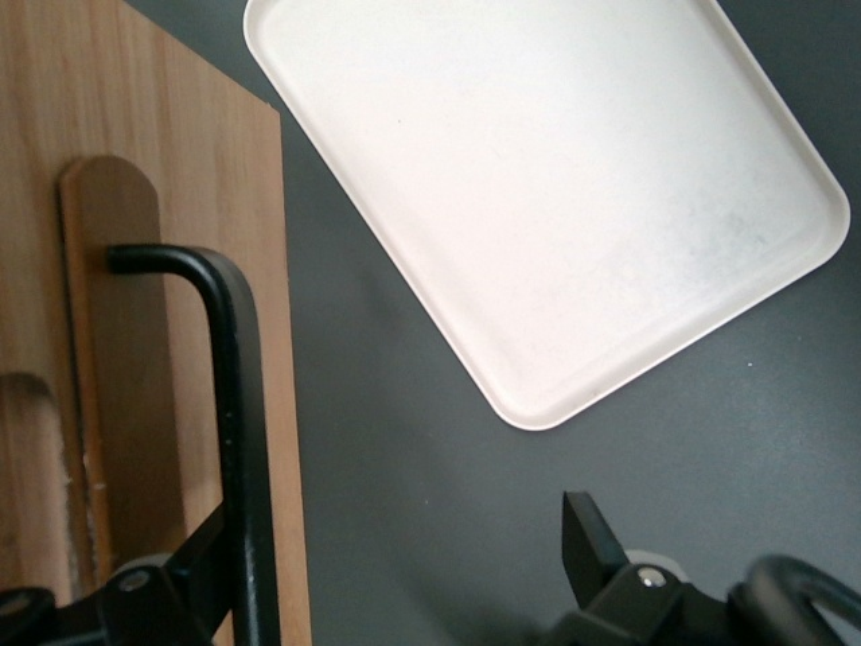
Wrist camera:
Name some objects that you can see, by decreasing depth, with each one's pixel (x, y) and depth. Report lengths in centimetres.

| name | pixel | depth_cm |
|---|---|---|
| white plastic tray | [576, 194] | 36.2 |
| wooden box with handle | [113, 132] | 13.7 |

